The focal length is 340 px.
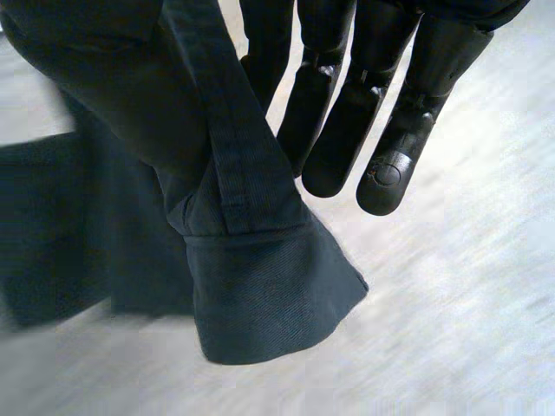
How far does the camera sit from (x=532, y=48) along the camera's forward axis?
785 mm

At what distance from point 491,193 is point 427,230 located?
15.6 cm

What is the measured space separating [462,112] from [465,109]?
0.011 meters

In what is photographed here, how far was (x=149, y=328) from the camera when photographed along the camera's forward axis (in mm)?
523

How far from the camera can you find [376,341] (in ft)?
1.751

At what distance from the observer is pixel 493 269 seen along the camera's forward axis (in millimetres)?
588

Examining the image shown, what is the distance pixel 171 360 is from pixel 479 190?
0.619 metres

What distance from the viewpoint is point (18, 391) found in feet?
1.596

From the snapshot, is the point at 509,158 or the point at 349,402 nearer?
the point at 349,402

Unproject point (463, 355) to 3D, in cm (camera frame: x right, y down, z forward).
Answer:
(29.7, 23.7, 53.2)

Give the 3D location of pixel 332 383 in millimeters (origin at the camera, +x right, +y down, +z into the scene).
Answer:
(87, 267, 508)

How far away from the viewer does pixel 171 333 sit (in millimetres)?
523

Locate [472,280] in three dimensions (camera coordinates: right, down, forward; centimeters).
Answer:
(33.7, 12.9, 57.9)

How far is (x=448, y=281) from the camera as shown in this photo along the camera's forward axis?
1.892ft

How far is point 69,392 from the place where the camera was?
48.8 cm

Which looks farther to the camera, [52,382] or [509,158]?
[509,158]

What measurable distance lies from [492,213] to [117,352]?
0.681 metres

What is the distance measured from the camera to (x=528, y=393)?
0.518 metres

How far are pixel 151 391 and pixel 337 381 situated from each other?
0.901 ft

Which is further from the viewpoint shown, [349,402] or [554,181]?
[554,181]

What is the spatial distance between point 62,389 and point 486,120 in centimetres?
89.9
